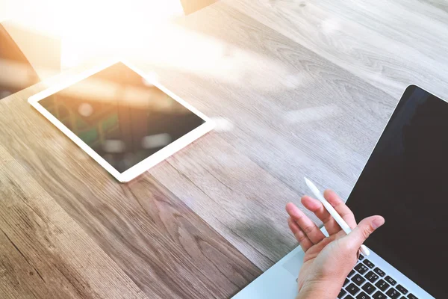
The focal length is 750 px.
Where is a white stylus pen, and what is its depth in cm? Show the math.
Location: (333, 213)
Edges: (304, 177), (368, 254)
Apparent size = sqrt((368 - 304)^2 + (254 - 177)^2) = 100 px
Actual size: about 16.6 cm
Depth = focal length * actual size / apparent size = 750 * 16.6 / 100 = 124.5 cm
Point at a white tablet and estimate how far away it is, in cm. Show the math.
Location: (121, 118)
Edges: (28, 99), (200, 136)
Apparent size = sqrt((200 - 28)^2 + (136 - 99)^2) = 176 px
Actual size: about 33.3 cm
Depth = focal length * actual size / apparent size = 750 * 33.3 / 176 = 141.9 cm
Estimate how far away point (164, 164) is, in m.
1.38
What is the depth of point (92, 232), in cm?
126.7
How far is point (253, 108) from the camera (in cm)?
149.4
